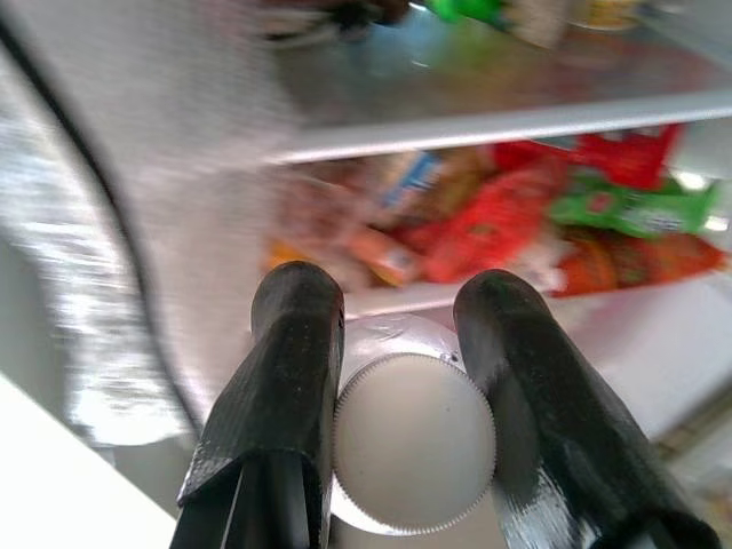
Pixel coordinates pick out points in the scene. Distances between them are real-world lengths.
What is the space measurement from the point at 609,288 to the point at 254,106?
0.439 metres

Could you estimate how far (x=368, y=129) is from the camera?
41.0 cm

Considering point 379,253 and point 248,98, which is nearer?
point 248,98

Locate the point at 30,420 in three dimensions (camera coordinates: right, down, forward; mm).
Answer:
(-303, 131, 412)

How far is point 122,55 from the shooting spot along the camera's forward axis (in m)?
0.224

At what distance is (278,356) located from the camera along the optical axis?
69 millimetres

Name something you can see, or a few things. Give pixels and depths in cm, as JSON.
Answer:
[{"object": "white ribbed cap", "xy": [413, 445], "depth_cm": 7.4}]

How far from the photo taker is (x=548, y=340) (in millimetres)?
74

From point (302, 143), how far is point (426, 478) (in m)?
0.349

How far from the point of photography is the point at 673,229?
502mm

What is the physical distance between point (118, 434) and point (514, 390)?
1.153 feet

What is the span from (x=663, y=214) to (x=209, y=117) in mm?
459

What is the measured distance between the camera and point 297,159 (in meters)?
0.367

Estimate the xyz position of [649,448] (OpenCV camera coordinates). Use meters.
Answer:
(0.036, 0.023, 0.060)

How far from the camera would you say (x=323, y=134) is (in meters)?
0.403

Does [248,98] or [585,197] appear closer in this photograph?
[248,98]

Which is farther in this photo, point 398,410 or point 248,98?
point 248,98

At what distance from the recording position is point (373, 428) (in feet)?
0.245
